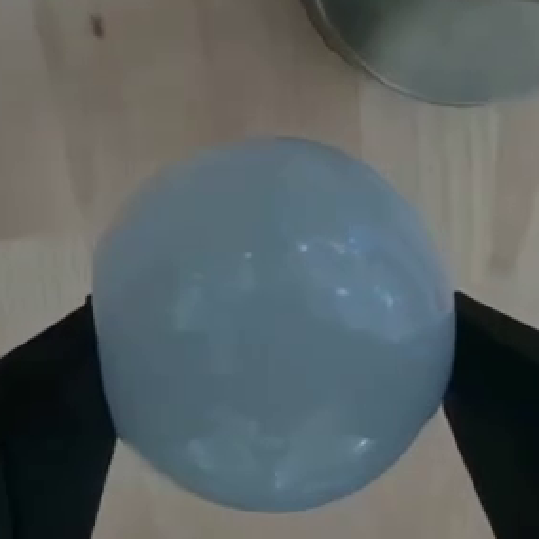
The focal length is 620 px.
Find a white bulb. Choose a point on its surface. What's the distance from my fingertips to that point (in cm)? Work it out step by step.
Where the fingertips would meet: pixel (277, 307), depth ≈ 10.9 cm
White bulb: pixel (270, 346), depth ≈ 7.9 cm
Forward = object depth - fingertip depth = 7.9 - 10.9 = -3.0 cm
Right of the fingertips ≈ -0.4 cm
Down from the fingertips ≈ 0.0 cm
Straight-line distance = √(forward² + right² + down²) = √((-3.0)² + (-0.4)² + 0.0²) = 3.0 cm
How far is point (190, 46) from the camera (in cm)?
17.3
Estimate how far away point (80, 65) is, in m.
0.172
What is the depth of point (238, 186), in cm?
8.3
